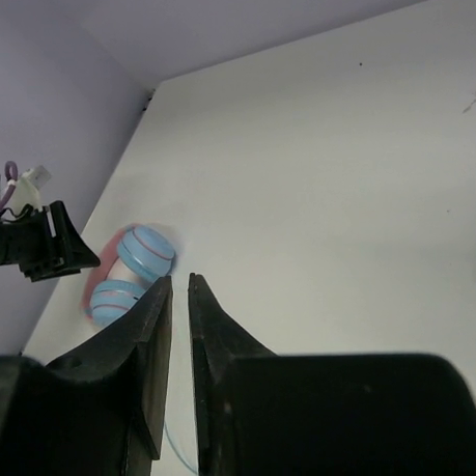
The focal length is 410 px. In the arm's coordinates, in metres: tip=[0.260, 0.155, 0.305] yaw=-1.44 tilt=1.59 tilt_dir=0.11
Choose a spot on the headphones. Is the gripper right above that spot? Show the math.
Headphones: at (138, 255)
Where the gripper would land: (419, 441)
Offset right in the image ≈ -0.254 m
Offset up in the image ≈ 0.261 m
Image right, in the arm's axes = (cos(yaw), sin(yaw)) = (cos(-1.44), sin(-1.44)) = (0.130, -0.991)
Image up, in the arm's axes = (-sin(yaw), cos(yaw)) = (0.991, 0.130)
Move = offset right × image right + offset up × image up = -0.254 × (0.130, -0.991) + 0.261 × (0.991, 0.130) = (0.226, 0.286) m
Target = tip + move = (0.260, 0.155) + (0.226, 0.286) = (0.486, 0.441) m
Length of the move = √(0.226² + 0.286²) = 0.365 m
Lined up (within 0.02 m)? 0.365 ≥ 0.02, so no
